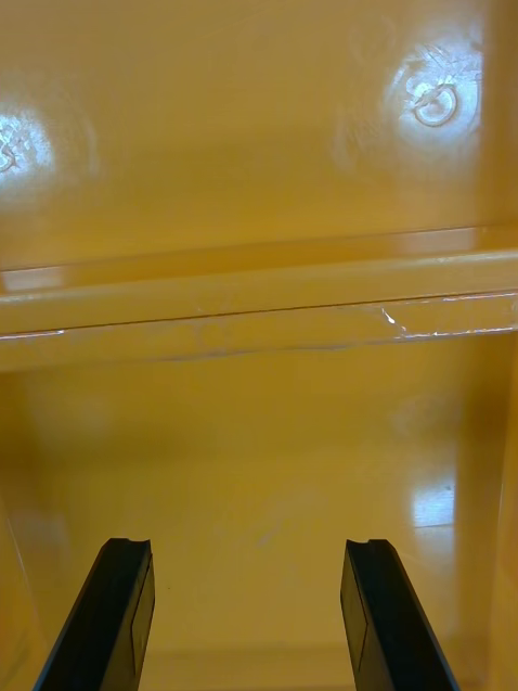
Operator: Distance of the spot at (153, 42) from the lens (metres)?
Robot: 0.188 metres
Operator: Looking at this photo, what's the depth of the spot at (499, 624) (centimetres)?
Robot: 27.8 centimetres
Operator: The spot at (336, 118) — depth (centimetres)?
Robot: 19.7 centimetres
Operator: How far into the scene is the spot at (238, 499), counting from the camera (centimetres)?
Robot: 25.5 centimetres
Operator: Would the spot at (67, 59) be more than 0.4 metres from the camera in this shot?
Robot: No
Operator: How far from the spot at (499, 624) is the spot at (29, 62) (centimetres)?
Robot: 41.4 centimetres
